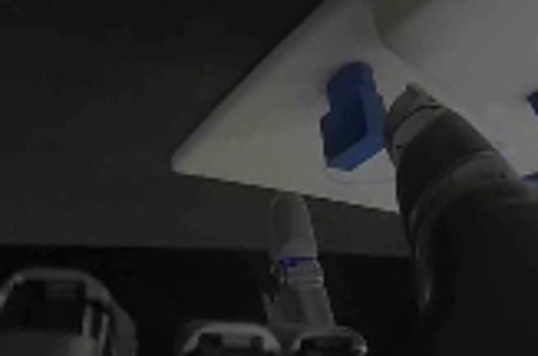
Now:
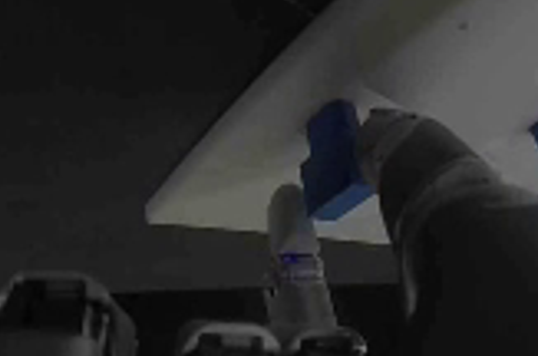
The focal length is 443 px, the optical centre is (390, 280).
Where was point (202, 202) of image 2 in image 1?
[227, 155]
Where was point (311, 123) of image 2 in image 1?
[332, 82]
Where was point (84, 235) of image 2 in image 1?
[109, 184]
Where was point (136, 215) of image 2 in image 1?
[163, 166]
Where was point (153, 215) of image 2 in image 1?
[179, 166]
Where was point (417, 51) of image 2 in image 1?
[429, 17]
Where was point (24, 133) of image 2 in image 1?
[67, 78]
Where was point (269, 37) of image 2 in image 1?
[297, 2]
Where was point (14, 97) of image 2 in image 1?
[62, 42]
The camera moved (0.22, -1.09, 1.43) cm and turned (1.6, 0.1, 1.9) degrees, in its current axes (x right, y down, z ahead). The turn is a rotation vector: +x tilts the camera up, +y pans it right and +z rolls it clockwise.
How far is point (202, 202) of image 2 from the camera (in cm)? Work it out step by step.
Match in image 1: (227, 155)
Lens distortion: too large to triangulate
Depth by eye ~ 16.9 cm
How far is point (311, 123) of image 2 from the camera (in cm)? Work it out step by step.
Match in image 1: (332, 82)
Lens distortion: too large to triangulate
Depth by eye ~ 13.8 cm
